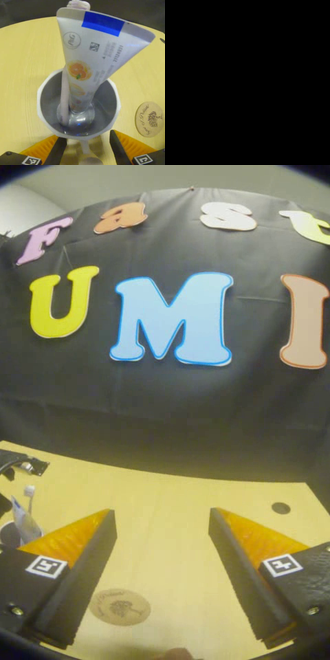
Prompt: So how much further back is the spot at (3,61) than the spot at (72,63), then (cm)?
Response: 14.5 cm.

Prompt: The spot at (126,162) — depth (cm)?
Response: 6.1 cm.

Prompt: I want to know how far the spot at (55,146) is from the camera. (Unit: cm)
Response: 9.7 cm.

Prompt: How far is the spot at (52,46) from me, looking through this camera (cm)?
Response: 25.1 cm.

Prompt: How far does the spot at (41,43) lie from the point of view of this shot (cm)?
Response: 25.3 cm.

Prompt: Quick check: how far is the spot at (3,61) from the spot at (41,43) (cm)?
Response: 12.0 cm.

